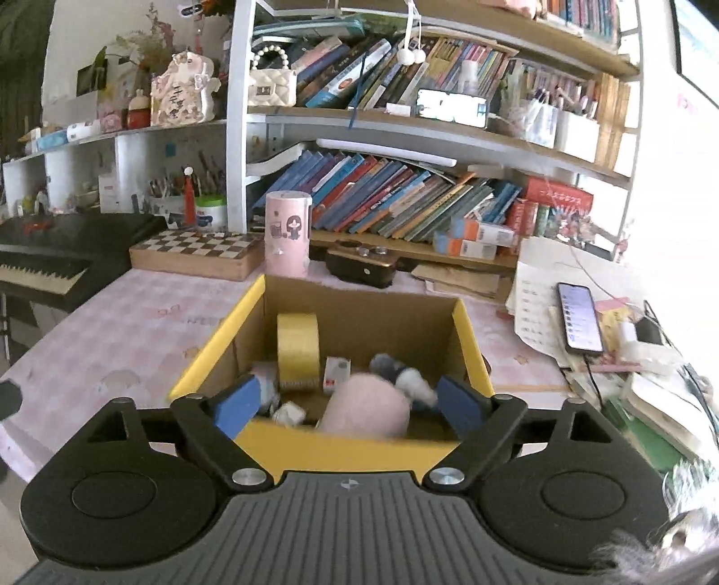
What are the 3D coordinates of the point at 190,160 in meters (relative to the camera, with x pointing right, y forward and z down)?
(-0.503, 0.936, -0.445)

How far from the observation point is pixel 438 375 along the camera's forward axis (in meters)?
0.413

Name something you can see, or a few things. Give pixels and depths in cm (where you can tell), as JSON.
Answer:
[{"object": "small white carton", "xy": [336, 374]}, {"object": "yellow tape roll", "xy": [297, 351], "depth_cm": 33.8}, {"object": "yellow cardboard box", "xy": [354, 443], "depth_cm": 19.7}, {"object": "pink plush toy", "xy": [366, 405], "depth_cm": 28.7}]

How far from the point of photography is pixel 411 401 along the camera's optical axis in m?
0.326

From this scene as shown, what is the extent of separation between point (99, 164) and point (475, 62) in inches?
51.19

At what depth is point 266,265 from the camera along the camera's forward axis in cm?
63.6

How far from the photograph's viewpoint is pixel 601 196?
71.1 centimetres

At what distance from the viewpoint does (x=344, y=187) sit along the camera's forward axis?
0.748 metres

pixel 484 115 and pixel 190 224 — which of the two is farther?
pixel 190 224

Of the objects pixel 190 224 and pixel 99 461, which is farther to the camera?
pixel 190 224

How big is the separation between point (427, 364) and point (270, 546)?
39.7 cm

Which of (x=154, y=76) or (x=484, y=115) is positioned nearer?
(x=484, y=115)

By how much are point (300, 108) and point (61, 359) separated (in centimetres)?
64.0

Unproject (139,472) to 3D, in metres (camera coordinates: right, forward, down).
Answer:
(-0.041, 0.050, 0.034)

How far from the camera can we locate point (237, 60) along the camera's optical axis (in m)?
0.548

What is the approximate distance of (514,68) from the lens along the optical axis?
56.4 cm

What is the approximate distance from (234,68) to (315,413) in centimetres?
67.2

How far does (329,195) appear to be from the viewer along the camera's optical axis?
30.01 inches
